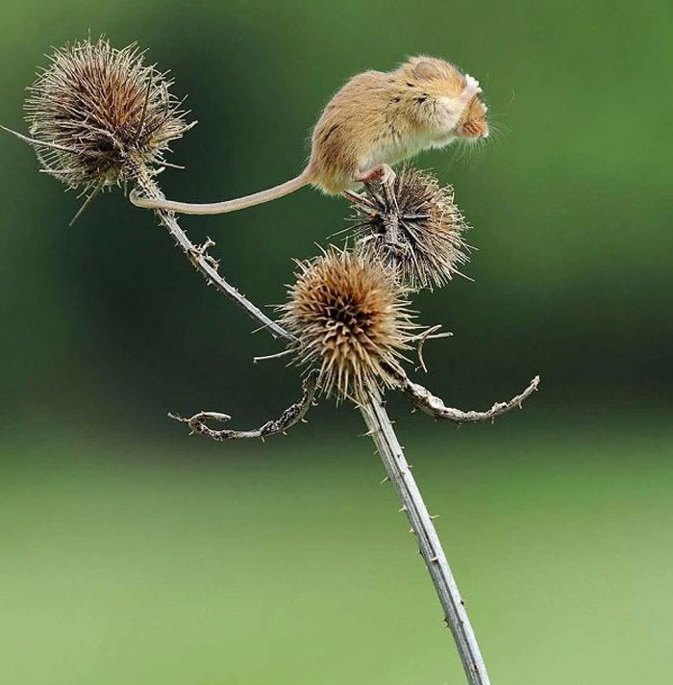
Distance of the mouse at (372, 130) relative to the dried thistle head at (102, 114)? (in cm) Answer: I'd say 7 cm.
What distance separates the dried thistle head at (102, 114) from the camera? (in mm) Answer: Estimated at 413 mm.
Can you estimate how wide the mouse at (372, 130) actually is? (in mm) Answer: Looks like 28 mm.
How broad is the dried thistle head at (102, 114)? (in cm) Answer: That'd be about 4 cm.
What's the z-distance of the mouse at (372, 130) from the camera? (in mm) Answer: About 420 mm.
